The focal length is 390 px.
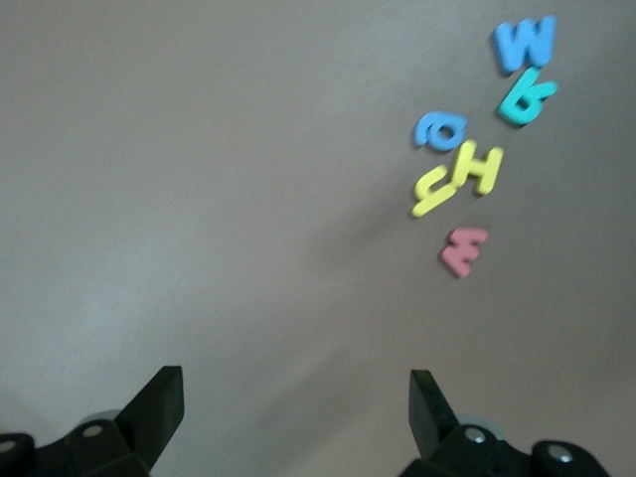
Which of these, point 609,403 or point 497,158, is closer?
point 497,158

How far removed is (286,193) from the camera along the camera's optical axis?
0.279 metres

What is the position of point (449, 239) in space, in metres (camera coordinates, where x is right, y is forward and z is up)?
(0.094, 0.280, 0.002)

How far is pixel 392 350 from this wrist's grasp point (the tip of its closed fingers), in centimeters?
14.6

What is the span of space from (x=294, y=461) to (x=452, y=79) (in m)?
0.313

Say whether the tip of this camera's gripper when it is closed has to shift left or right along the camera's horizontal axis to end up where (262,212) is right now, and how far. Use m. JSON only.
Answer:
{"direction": "left", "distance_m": 0.032}

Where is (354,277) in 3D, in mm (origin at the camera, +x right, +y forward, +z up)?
(25, 287, -26)

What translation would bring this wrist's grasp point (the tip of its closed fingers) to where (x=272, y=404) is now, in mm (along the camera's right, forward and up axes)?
(-27, 135, -65)

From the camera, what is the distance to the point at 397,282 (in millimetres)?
287

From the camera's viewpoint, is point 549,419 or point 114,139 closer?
point 114,139

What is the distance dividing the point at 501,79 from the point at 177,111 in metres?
0.230

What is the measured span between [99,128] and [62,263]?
104 mm

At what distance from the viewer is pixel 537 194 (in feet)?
0.915

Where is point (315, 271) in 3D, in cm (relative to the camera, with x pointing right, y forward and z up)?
(-0.4, 28.6, -2.2)

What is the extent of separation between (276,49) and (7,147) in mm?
206

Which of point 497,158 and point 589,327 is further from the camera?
point 589,327

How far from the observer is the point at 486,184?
271mm

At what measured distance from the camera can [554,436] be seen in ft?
0.990

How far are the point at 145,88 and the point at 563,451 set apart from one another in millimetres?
300

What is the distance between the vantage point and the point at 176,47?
26.6 centimetres

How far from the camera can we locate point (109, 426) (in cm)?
10.6

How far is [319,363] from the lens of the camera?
0.968 ft

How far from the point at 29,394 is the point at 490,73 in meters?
0.423

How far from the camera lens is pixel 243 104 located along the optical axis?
27.1cm

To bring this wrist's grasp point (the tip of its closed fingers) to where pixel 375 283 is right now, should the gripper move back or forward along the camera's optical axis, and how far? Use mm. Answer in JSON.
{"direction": "forward", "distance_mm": 123}
